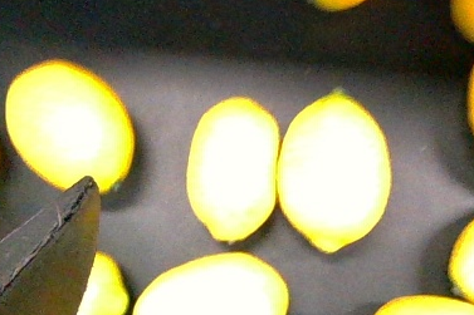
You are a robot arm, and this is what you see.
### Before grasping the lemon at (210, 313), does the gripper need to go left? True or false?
True

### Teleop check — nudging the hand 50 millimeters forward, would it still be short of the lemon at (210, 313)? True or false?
True

